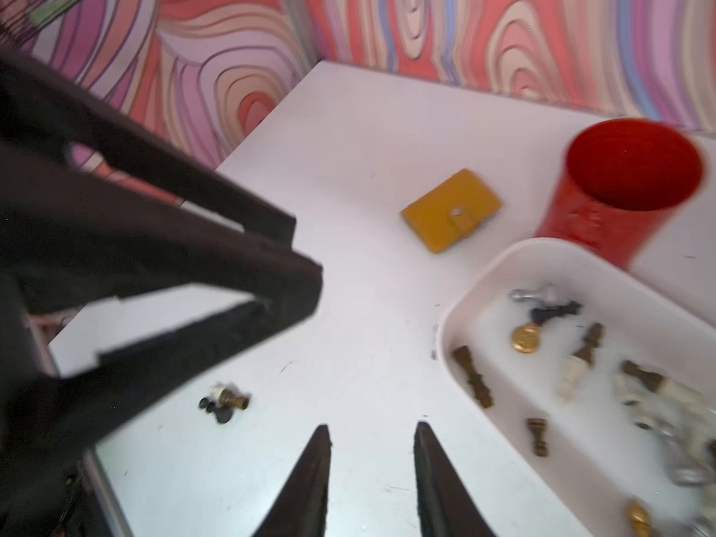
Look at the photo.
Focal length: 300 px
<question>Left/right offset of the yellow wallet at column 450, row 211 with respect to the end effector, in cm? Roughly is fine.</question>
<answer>Right: 9 centimetres</answer>
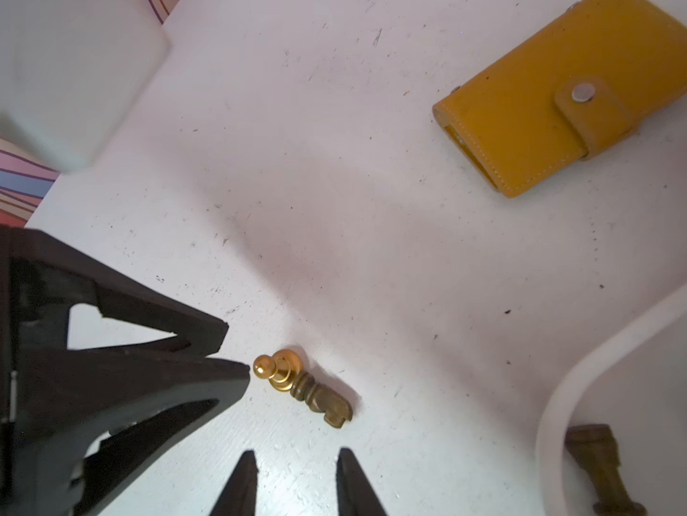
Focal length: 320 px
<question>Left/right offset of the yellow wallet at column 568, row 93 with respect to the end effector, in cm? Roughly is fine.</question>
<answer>Right: 15 centimetres</answer>
